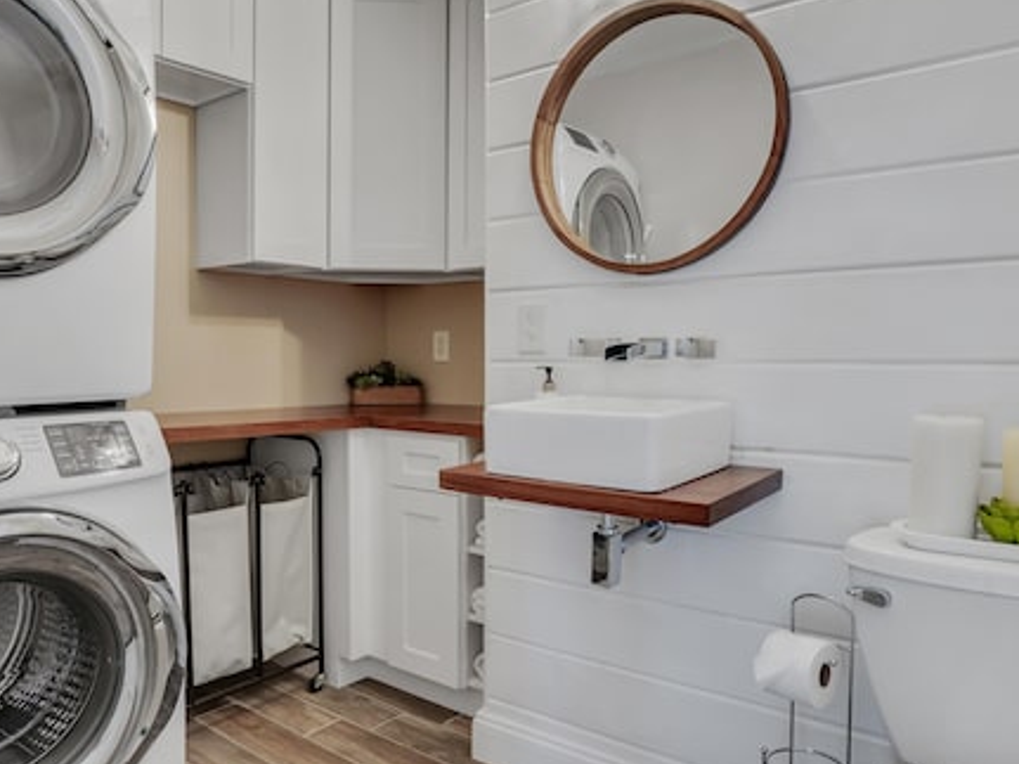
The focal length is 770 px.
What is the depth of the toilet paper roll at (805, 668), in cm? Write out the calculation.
Edges: (752, 668), (848, 668)
Actual size ~ 17.0 cm
Apparent size = 848 - 752 = 96 px
Distance from the camera = focal length * actual size / apparent size = 770 * 17.0 / 96 = 136.4 cm
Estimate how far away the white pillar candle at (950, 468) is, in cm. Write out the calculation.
Edges: (948, 415), (940, 535)
Actual size ~ 20.0 cm
Apparent size = sqrt((948 - 940)**2 + (535 - 415)**2) = 120 px
Distance from the camera = focal length * actual size / apparent size = 770 * 20.0 / 120 = 128.3 cm
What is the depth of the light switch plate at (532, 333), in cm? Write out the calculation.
Edges: (531, 305), (530, 355)
Actual size ~ 13.0 cm
Apparent size = sqrt((531 - 530)**2 + (355 - 305)**2) = 50 px
Distance from the camera = focal length * actual size / apparent size = 770 * 13.0 / 50 = 200.2 cm
